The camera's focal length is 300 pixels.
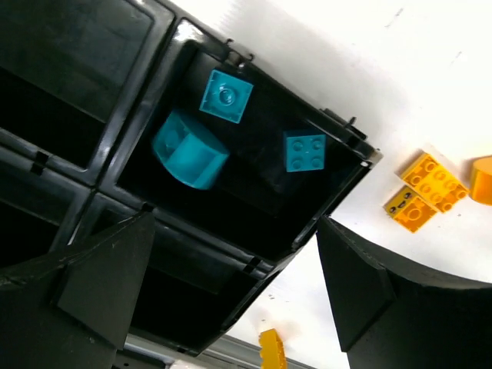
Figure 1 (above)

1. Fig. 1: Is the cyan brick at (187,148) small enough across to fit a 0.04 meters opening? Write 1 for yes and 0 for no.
0
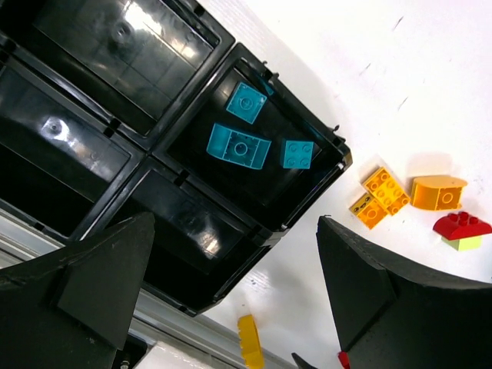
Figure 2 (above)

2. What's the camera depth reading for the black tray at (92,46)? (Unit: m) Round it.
The camera depth at the black tray at (92,46) is 0.29 meters.
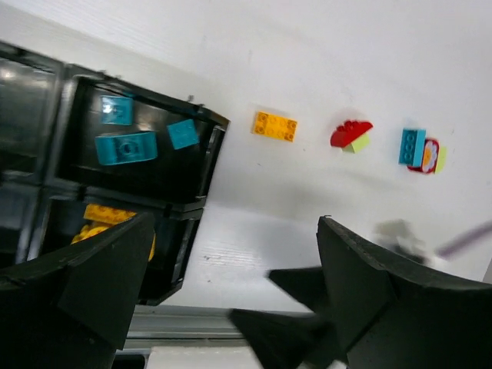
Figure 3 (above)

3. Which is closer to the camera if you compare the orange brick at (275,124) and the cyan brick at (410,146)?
Of the orange brick at (275,124) and the cyan brick at (410,146), the lower depth value goes to the orange brick.
